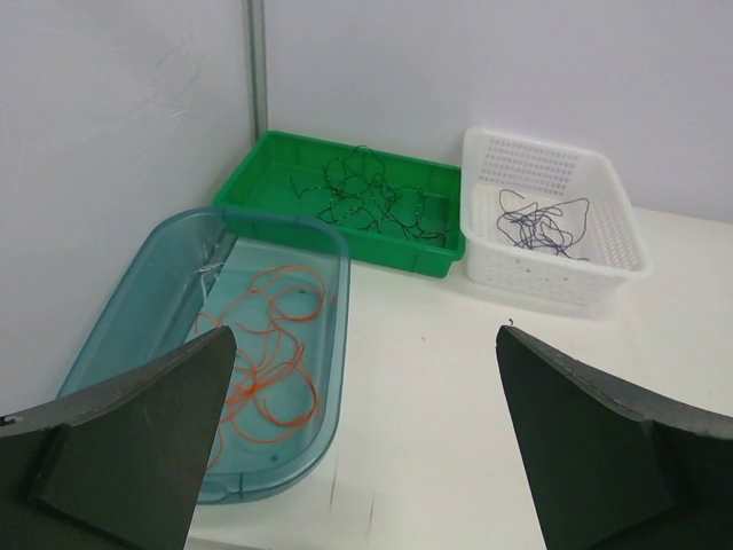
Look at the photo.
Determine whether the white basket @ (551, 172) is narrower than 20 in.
Yes.
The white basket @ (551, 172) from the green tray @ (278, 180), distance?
About 20.1 in.
